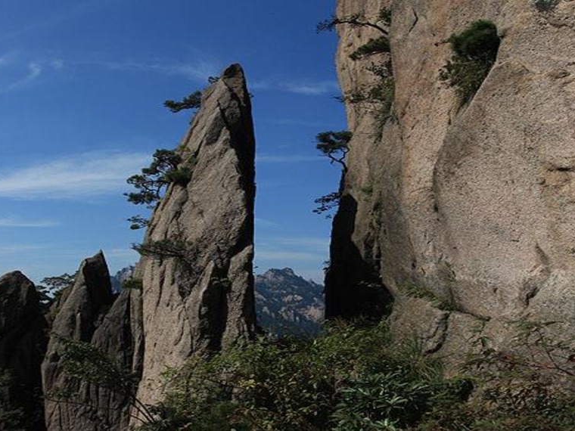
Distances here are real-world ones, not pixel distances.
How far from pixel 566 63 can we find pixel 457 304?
250 inches

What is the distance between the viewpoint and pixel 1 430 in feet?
91.9

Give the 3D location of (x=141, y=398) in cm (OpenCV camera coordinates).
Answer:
(-625, 786, 2396)

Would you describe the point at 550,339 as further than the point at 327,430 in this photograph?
No

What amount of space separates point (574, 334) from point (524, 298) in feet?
5.66

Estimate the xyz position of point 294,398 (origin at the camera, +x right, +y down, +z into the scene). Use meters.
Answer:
(0.16, 4.41, 13.80)

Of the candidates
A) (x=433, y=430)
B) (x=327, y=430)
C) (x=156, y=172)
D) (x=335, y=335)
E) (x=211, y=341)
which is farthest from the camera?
(x=156, y=172)

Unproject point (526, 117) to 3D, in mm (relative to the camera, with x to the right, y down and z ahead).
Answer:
(5322, -2204, 13475)

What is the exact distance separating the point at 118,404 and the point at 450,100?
20.3m

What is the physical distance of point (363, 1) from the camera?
3024 cm

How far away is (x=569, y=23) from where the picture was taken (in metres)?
12.9

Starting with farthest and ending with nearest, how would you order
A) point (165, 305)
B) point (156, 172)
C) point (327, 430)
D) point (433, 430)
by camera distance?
point (156, 172) → point (165, 305) → point (327, 430) → point (433, 430)

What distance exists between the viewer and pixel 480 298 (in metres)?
14.6

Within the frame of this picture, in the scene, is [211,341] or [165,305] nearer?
[211,341]

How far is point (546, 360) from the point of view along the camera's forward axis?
1195cm

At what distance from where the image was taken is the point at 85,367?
18062 millimetres

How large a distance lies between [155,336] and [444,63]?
54.9ft

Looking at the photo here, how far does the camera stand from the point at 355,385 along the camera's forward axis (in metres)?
12.9

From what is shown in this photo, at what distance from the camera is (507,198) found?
45.6 feet

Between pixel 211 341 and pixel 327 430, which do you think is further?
pixel 211 341

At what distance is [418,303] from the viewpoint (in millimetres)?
17022

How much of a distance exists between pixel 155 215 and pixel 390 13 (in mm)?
16032

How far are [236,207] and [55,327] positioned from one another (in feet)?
48.3
